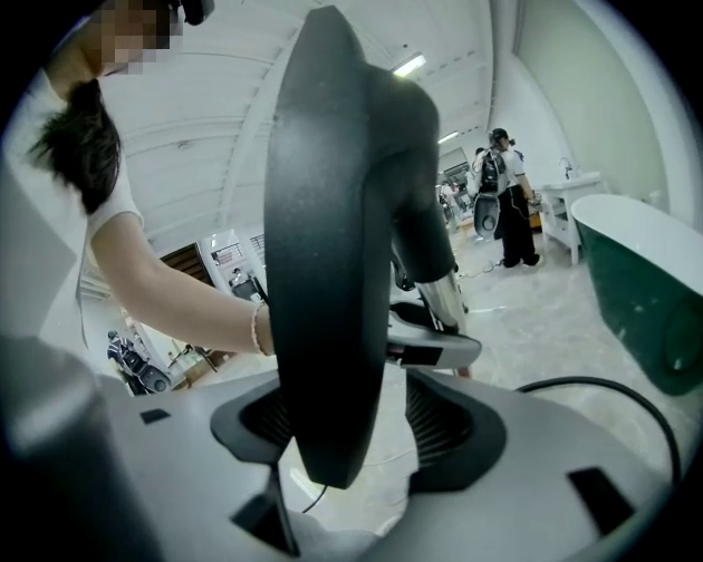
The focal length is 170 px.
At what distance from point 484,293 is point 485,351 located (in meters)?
0.744

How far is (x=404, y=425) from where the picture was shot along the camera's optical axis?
699 mm

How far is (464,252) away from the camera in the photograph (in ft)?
8.563

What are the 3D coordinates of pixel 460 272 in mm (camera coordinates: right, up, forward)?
(1454, 116, 2016)

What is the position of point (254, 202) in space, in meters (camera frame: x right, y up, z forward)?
(-2.218, 1.814, 3.376)

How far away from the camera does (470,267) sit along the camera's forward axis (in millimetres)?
2007

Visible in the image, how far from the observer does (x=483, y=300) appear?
1286 mm

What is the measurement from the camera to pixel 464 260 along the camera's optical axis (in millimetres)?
2320

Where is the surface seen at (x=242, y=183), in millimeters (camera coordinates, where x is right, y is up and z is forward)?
(-1989, 1791, 2529)

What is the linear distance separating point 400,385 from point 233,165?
329.7 cm

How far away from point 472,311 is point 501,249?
159.9 centimetres

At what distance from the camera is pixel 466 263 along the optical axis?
7.046 feet

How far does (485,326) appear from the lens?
40.46 inches

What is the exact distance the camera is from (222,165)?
1.876 metres

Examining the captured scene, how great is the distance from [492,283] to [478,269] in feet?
1.584

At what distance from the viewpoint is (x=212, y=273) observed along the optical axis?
3.287 m

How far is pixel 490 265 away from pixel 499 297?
0.785m
